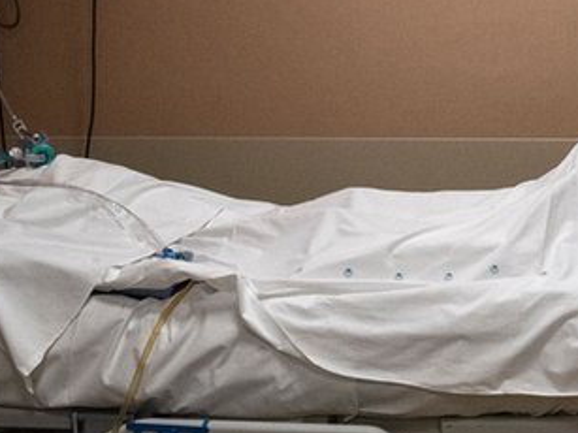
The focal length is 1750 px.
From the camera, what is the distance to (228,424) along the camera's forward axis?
2923 millimetres

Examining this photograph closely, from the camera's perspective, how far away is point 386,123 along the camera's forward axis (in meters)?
4.72

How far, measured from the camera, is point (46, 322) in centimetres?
308

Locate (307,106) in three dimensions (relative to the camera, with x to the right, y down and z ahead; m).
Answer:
(0.05, -0.30, 4.76)

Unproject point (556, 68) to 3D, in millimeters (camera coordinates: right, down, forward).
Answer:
(707, -395, 4620)

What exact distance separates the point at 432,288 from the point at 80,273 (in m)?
0.62

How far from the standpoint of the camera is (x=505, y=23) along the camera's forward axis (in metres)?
4.64

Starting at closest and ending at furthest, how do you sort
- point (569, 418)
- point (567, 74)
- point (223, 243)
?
point (569, 418), point (223, 243), point (567, 74)

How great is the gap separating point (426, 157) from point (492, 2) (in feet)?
1.46

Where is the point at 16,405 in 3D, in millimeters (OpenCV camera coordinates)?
(-469, 330, 3110)

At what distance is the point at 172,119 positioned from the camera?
4.83 m

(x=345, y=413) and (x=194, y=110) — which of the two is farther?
(x=194, y=110)

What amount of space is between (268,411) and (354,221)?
0.68m

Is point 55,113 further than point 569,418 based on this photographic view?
Yes

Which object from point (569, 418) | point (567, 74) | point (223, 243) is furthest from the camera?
point (567, 74)

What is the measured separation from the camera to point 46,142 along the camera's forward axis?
170 inches

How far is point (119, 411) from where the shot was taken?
3049 millimetres

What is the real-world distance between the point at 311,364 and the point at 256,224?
709 mm

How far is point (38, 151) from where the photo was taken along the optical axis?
4167 mm

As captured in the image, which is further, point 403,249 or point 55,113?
point 55,113

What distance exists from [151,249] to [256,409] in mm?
535

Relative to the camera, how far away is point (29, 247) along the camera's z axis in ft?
10.5

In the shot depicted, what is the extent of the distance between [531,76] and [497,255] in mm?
1474
